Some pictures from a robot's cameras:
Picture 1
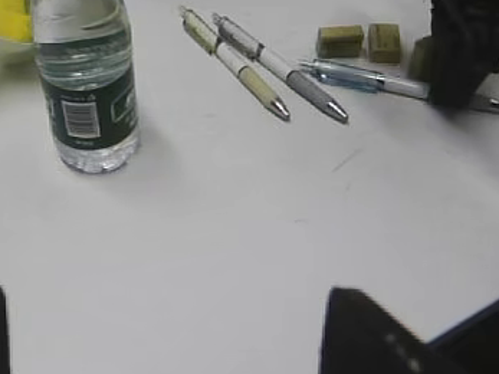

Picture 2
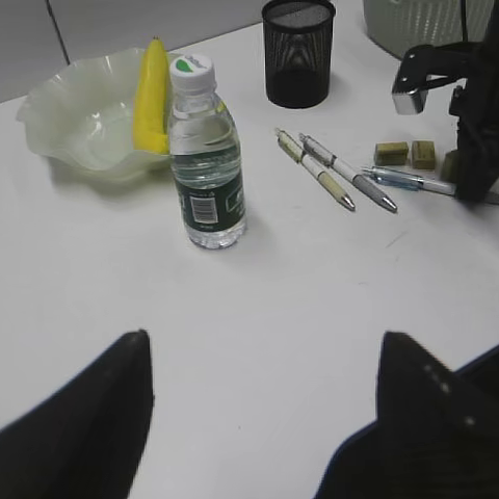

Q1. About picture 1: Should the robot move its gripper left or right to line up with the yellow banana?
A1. left

